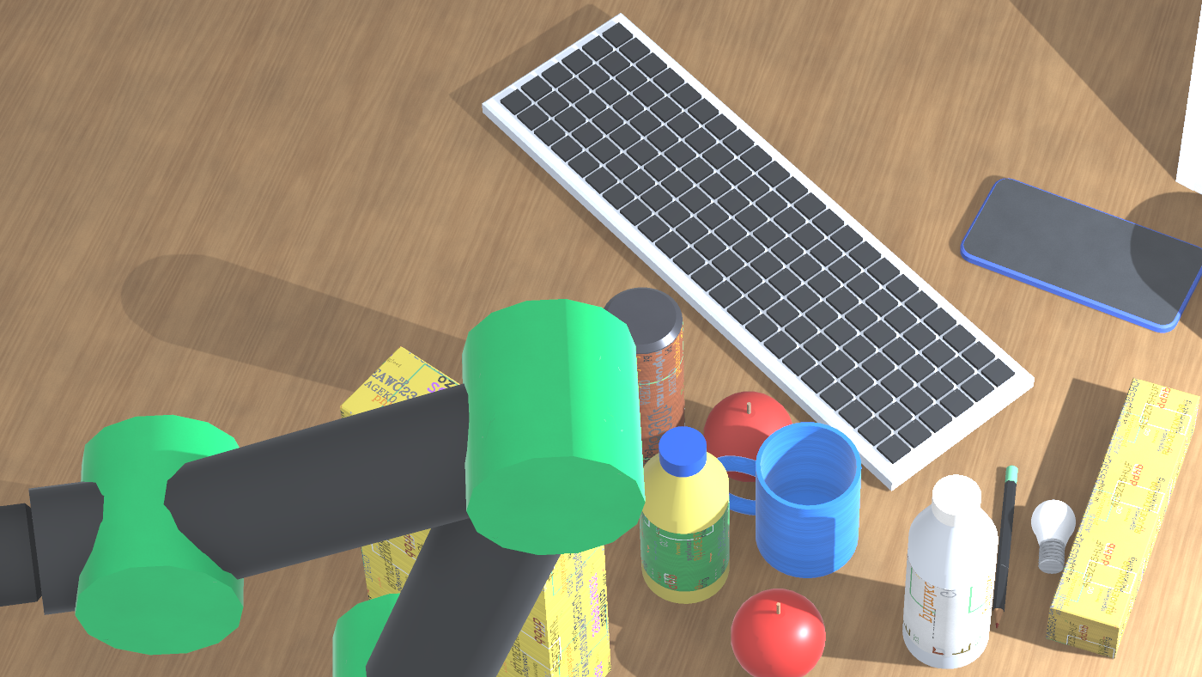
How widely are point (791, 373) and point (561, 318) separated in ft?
1.952

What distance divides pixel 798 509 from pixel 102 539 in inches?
20.51

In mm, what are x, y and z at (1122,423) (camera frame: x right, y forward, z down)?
(344, 2498, 56)

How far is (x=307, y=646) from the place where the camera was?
246.2 centimetres

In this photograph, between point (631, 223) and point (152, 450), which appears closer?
point (152, 450)

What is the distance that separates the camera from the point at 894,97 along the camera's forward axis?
271.9 cm

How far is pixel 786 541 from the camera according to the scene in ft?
8.043

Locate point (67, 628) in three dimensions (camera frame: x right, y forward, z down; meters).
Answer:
(-0.349, 2.476, 0.189)

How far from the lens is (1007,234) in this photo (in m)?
2.632

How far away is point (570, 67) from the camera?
2.723 m

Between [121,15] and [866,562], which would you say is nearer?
[866,562]

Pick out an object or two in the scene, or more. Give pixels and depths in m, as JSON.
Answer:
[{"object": "bottle", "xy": [685, 520], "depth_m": 2.393}, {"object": "bulb", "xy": [1053, 533], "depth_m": 2.467}]

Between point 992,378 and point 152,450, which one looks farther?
point 992,378

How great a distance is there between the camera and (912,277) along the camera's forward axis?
2606mm

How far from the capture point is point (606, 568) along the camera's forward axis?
2.490 meters

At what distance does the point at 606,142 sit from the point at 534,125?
54 mm

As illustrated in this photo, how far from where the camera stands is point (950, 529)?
91.80 inches

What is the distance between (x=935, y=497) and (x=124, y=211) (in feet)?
2.214
